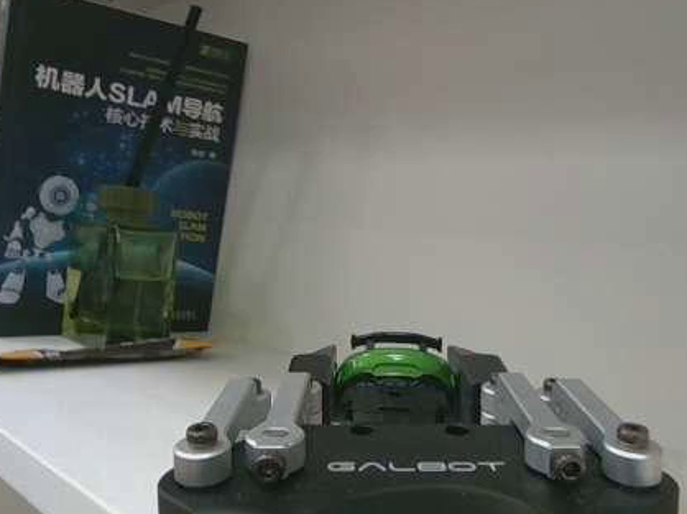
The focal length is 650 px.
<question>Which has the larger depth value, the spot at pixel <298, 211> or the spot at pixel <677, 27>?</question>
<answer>the spot at pixel <298, 211></answer>
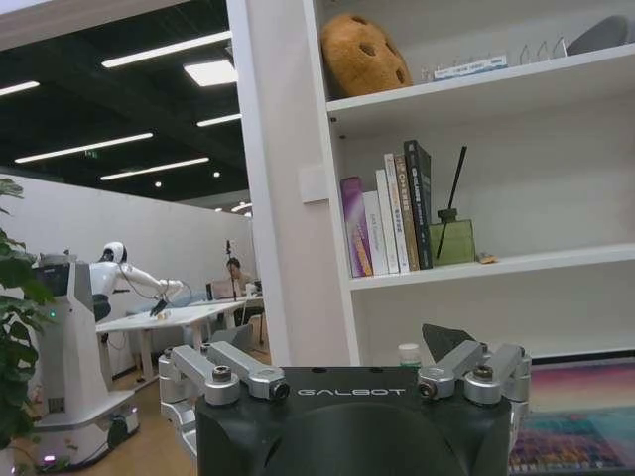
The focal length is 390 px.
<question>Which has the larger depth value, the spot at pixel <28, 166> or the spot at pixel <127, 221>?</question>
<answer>the spot at pixel <28, 166></answer>
